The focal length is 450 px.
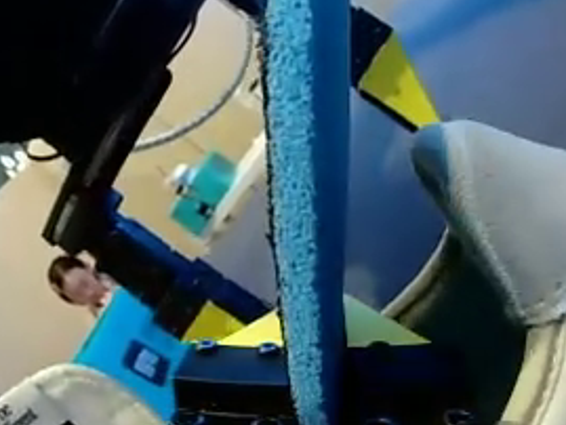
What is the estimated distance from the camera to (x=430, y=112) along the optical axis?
0.128 meters

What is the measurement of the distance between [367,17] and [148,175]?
2534 mm

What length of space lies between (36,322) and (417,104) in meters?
2.521

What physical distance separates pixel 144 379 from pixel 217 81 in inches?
74.48

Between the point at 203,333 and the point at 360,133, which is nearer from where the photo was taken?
the point at 203,333

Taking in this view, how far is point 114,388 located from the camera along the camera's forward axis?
5.23 inches

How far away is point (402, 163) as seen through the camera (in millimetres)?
403

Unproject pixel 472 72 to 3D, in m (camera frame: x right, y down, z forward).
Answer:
(0.175, -0.125, 0.368)

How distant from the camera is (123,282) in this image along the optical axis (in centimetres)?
15.7

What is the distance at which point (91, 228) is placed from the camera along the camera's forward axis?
156 millimetres

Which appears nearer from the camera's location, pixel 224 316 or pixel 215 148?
pixel 224 316

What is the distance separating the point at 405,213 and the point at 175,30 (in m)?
0.256

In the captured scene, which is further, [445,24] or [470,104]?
[445,24]

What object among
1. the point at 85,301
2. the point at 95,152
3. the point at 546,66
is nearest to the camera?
the point at 95,152

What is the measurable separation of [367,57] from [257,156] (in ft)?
5.899

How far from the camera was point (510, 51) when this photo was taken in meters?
0.322

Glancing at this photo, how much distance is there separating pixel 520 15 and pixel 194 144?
85.06 inches

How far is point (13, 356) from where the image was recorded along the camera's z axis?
1.897 meters

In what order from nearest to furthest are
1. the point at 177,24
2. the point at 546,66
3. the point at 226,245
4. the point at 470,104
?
the point at 177,24, the point at 546,66, the point at 470,104, the point at 226,245

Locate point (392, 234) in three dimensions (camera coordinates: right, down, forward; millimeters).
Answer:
(85, 19, 344)

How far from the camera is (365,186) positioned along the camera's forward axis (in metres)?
0.451

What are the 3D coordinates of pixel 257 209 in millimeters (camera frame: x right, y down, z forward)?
(-49, -6, 869)

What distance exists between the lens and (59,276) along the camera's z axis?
169.8 centimetres
